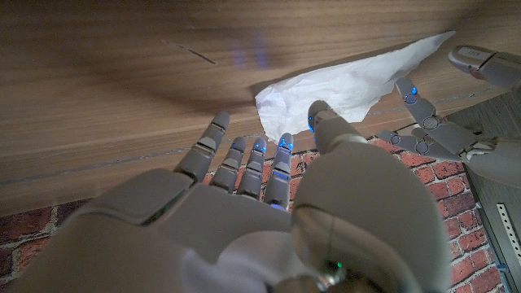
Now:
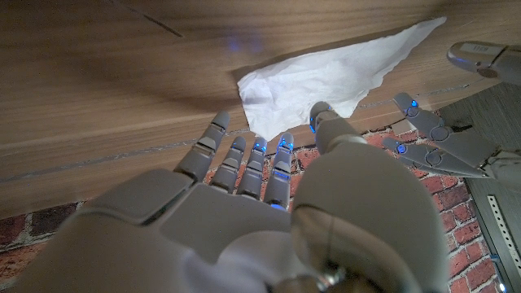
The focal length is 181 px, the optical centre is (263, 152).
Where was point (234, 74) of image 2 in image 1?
[252, 89]
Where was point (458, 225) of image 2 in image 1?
[464, 233]
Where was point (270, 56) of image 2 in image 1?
[285, 75]
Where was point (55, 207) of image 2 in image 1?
[78, 201]
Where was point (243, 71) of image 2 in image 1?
[261, 86]
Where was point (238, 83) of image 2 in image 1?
[256, 96]
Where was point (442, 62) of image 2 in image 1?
[448, 75]
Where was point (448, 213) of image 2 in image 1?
[453, 220]
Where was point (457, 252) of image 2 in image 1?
[462, 259]
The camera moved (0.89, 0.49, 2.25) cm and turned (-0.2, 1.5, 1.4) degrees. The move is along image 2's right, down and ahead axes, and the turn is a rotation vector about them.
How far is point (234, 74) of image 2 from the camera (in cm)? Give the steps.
Match in image 1: (252, 89)
Lens distortion: small, but non-square pixels can throw off triangulation
Estimated depth ≈ 15.9 cm
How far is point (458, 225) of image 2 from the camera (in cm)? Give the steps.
Match in image 1: (464, 233)
Lens distortion: small, but non-square pixels can throw off triangulation
Estimated depth ≈ 70.9 cm
